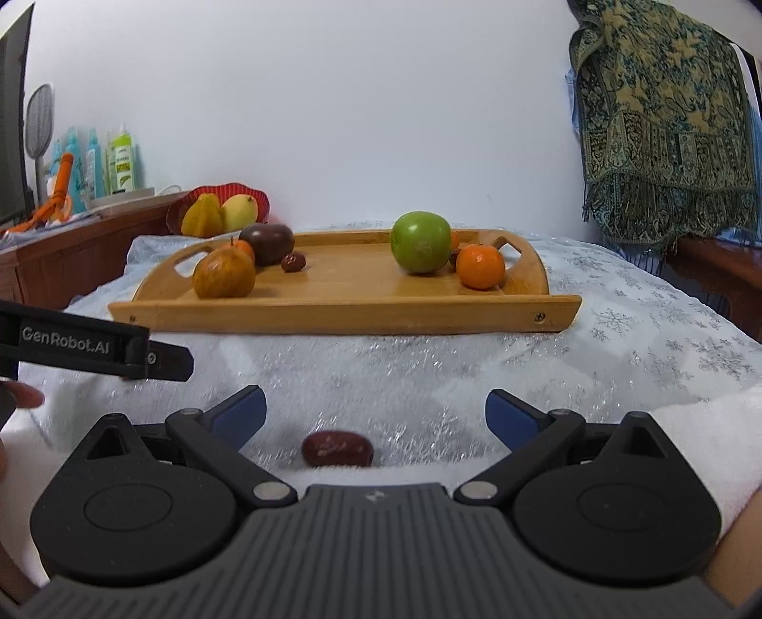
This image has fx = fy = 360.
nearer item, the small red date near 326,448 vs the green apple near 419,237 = the small red date
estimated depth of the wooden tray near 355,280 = 32 cm
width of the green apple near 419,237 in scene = 6 cm
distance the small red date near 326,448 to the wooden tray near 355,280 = 20 cm
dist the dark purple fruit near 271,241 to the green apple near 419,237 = 17 cm
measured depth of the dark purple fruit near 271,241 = 37 cm
